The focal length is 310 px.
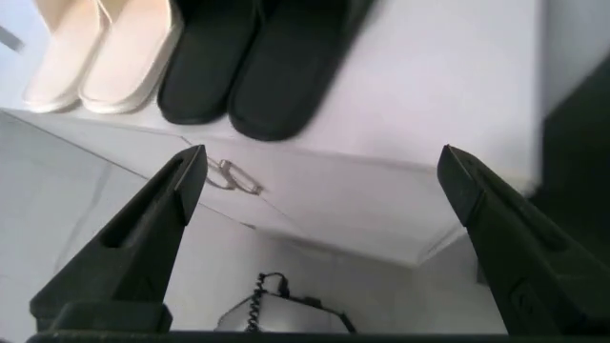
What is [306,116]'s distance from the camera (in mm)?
333

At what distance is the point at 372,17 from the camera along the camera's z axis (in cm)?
37.8

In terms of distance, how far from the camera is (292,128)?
0.325m

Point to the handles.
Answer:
(233, 178)

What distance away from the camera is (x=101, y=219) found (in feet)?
3.912

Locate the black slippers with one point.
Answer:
(257, 57)

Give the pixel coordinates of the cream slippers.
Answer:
(95, 48)

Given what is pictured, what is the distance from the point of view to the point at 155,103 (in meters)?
0.386

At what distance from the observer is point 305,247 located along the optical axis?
0.952 metres

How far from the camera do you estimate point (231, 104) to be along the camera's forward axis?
1.145 feet

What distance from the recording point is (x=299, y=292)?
92.3cm
